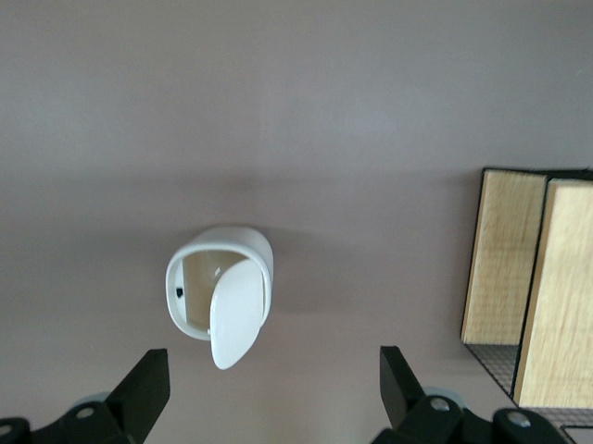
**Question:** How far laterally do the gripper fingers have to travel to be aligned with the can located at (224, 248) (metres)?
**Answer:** left by 0.09

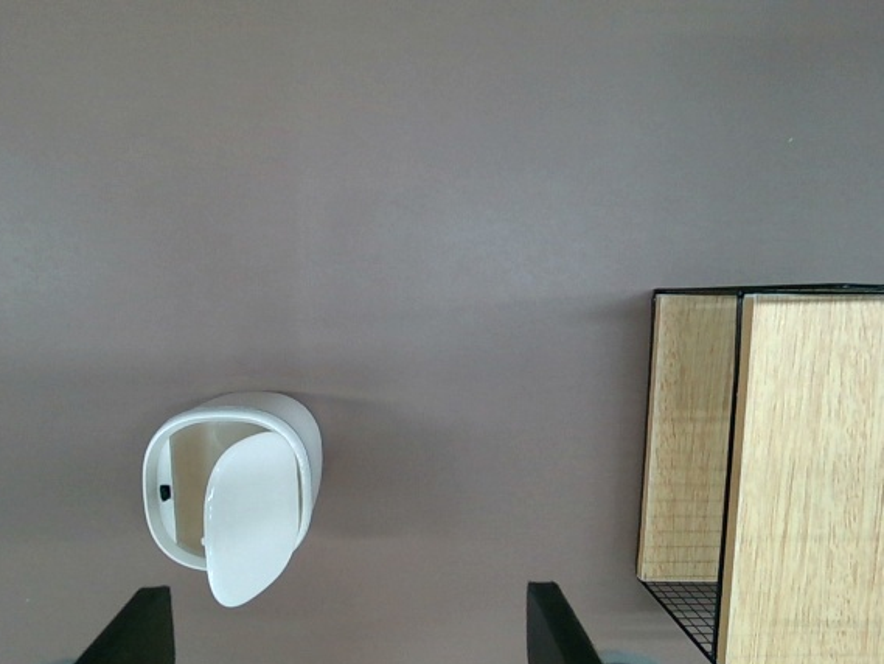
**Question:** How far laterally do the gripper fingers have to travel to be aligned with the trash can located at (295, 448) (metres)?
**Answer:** left by 0.07

